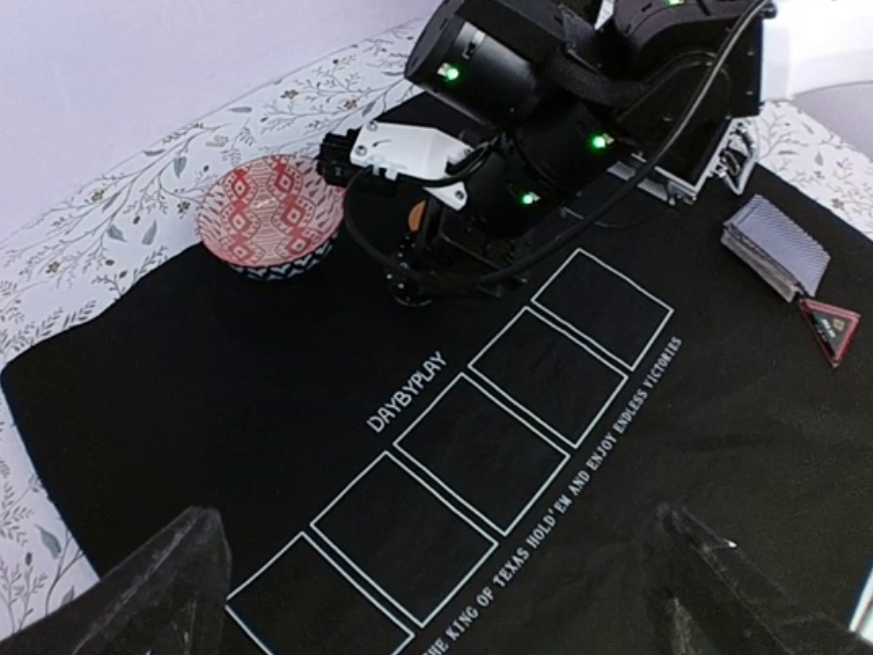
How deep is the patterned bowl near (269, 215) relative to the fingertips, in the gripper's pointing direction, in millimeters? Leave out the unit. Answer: 367
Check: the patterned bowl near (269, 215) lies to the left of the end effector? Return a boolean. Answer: true
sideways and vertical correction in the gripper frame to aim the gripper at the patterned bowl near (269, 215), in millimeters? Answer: left 141, down 74
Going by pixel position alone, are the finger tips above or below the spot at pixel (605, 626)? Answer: above
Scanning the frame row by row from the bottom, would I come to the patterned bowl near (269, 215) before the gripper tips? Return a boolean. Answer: false
